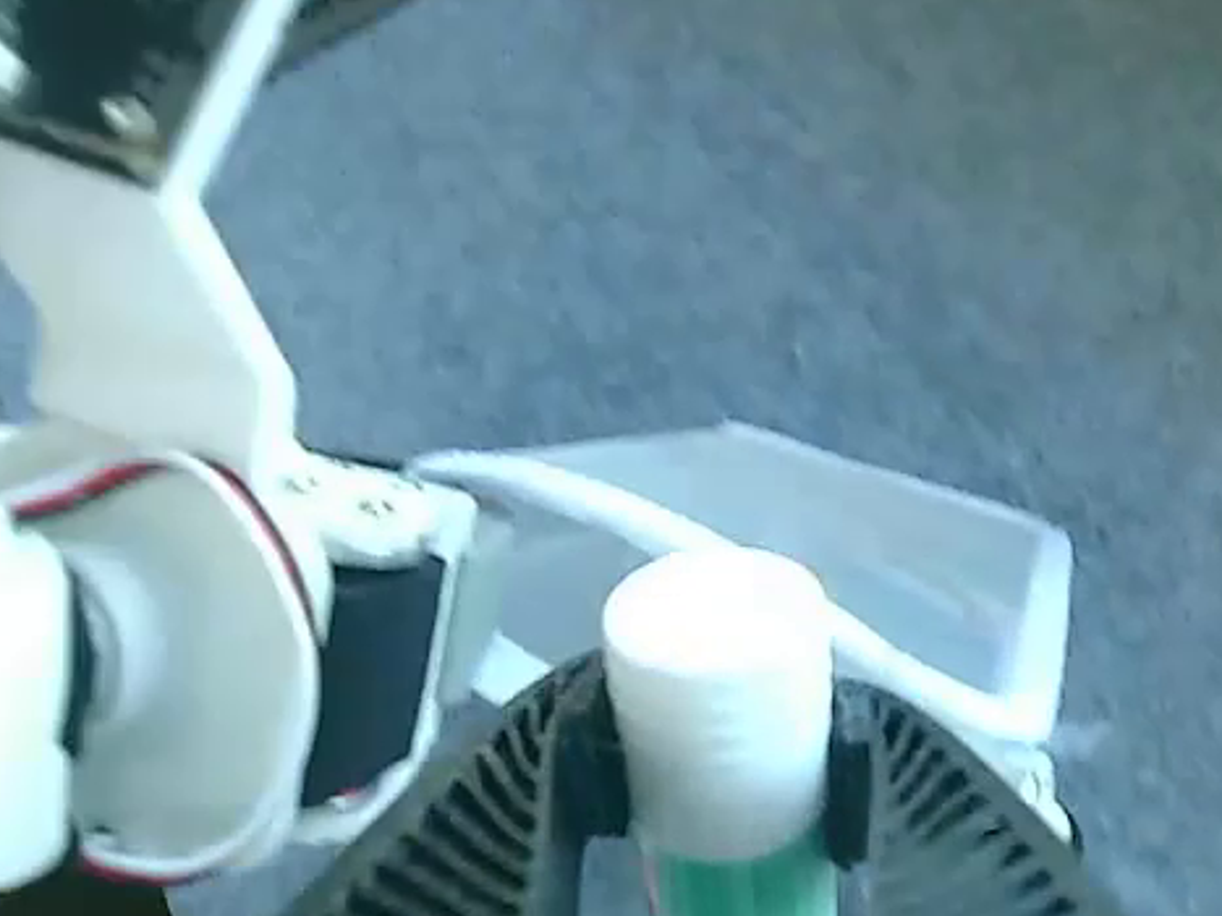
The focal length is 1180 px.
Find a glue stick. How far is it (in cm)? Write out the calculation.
Position in the image: (715, 637)
Edge pixels: (633, 825), (819, 820)
Apparent size = sqrt((819 - 633)^2 + (825 - 820)^2) = 186 px
True size ≈ 1.8 cm
Depth = focal length * true size / apparent size = 1180 * 1.8 / 186 = 11.4 cm
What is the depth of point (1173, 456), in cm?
39.0
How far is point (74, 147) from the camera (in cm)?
11.8
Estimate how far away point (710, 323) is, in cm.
44.9
